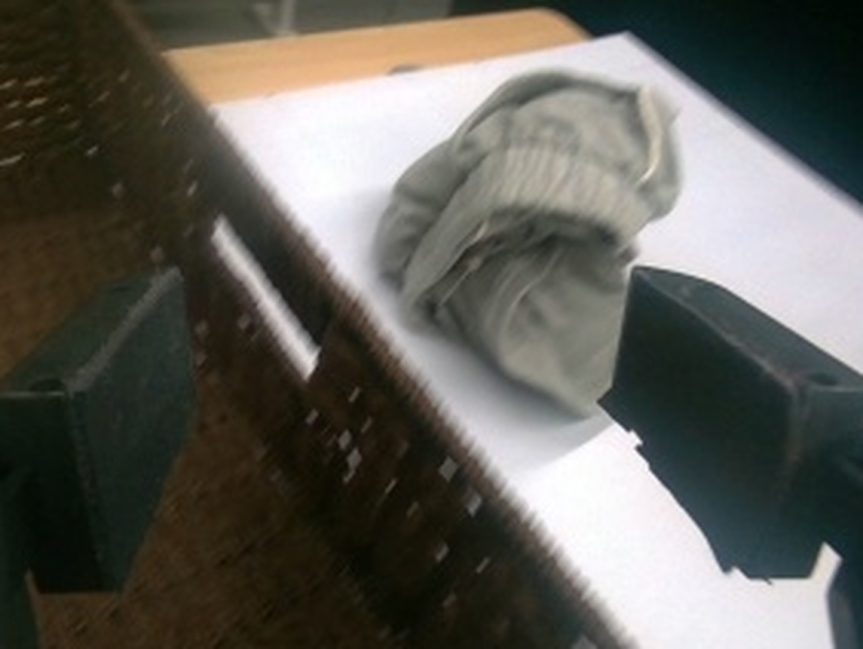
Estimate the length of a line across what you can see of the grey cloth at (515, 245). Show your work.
Actual size ≈ 14.3 cm
Edges: (479, 347), (576, 76)
Apparent size = √((576 - 479)² + (347 - 76)²) = 288 px
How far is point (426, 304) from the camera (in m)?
0.343
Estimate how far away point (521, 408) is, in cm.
33.6
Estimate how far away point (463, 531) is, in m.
0.177
